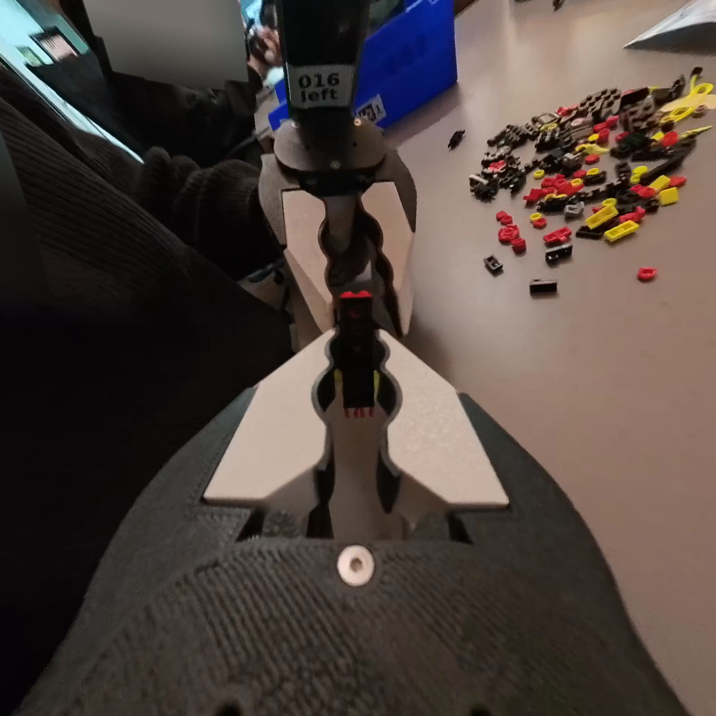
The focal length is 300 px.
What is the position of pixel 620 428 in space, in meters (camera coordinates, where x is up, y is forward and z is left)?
(-0.035, 0.150, -0.131)

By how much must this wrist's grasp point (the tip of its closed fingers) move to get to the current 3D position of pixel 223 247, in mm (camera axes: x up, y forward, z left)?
(112, 192, 154)

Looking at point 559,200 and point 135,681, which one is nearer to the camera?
point 135,681

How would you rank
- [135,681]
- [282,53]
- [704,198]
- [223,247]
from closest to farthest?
[135,681], [282,53], [704,198], [223,247]

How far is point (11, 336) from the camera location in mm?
153

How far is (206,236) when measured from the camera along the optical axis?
33.6 cm

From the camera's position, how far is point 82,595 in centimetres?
14.8

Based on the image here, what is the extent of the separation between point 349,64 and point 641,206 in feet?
0.686

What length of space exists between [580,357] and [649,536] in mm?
90

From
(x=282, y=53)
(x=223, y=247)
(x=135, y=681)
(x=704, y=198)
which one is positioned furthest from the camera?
(x=223, y=247)

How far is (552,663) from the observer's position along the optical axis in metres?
0.040

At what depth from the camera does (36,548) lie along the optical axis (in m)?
0.140

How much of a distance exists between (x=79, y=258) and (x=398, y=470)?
24.5 centimetres

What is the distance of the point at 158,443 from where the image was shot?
191mm

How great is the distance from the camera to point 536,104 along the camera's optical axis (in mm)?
327

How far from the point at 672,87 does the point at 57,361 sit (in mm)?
482

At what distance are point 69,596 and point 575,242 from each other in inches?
14.30

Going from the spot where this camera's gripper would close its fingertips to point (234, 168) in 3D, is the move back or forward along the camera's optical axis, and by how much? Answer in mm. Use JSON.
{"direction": "forward", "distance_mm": 176}

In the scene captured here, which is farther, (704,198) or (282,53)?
(704,198)

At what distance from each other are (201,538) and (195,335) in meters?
0.221

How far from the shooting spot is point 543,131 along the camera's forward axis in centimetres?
29.0

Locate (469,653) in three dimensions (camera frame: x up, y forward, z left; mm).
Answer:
(-40, 41, -15)

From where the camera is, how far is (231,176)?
0.325m

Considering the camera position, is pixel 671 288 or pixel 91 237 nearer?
pixel 671 288

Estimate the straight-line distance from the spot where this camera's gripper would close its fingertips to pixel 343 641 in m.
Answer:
0.123

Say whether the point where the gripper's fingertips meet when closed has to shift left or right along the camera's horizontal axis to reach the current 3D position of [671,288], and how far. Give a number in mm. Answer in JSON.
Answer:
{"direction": "right", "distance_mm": 180}

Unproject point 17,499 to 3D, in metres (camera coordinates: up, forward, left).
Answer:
(-0.066, 0.140, 0.159)
